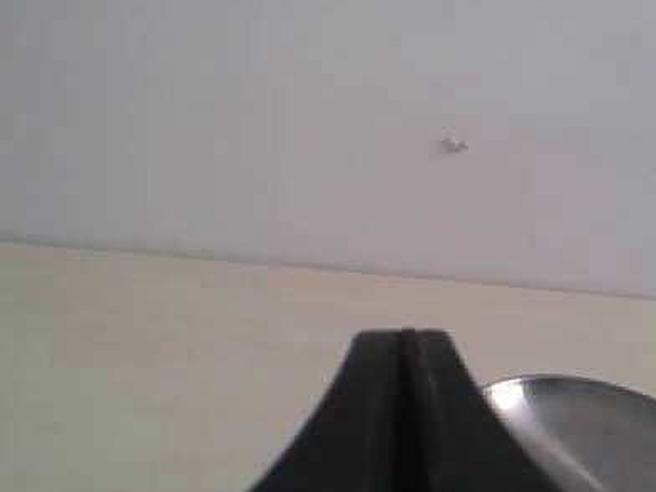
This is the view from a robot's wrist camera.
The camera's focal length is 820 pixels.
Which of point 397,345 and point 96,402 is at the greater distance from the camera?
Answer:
Point 96,402
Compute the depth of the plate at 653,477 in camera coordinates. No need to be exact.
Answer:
51 centimetres
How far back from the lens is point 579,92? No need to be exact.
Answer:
66 centimetres
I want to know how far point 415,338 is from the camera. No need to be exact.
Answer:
11 centimetres
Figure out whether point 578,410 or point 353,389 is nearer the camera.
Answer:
Point 353,389
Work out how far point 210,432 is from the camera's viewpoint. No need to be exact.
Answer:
50 centimetres
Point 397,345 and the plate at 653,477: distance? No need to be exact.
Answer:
46 centimetres
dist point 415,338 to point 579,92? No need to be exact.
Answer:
59 centimetres
